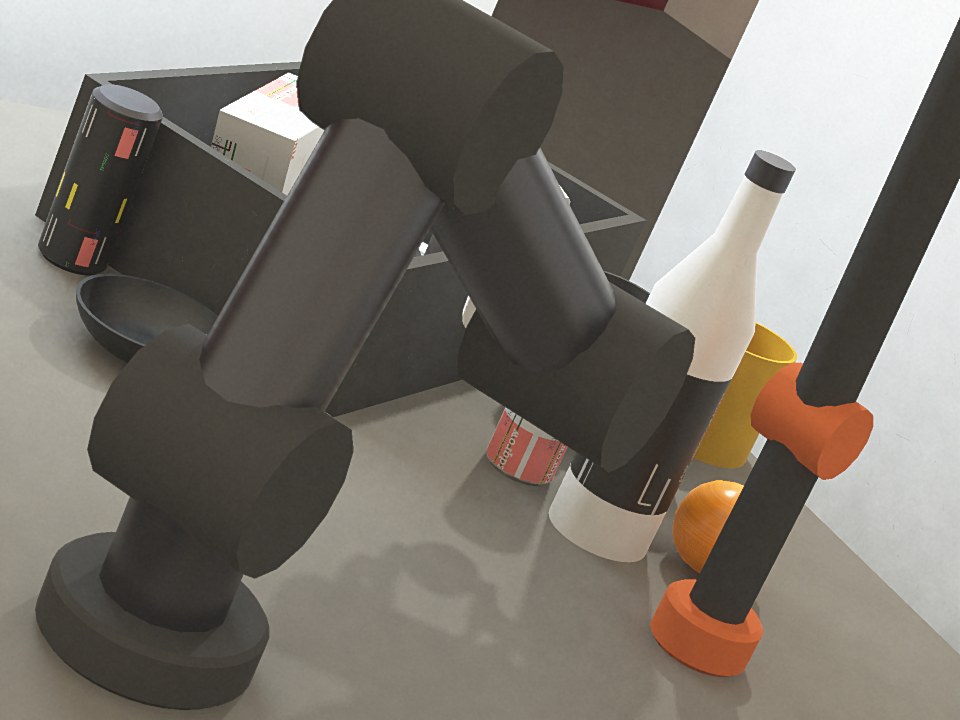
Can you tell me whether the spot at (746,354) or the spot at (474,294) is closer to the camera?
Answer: The spot at (474,294)
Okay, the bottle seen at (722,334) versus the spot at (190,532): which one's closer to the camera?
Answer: The spot at (190,532)
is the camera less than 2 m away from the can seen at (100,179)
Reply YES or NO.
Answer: YES
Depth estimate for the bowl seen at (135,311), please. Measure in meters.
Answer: 1.70 m
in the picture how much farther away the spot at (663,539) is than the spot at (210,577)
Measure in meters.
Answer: 0.46 m
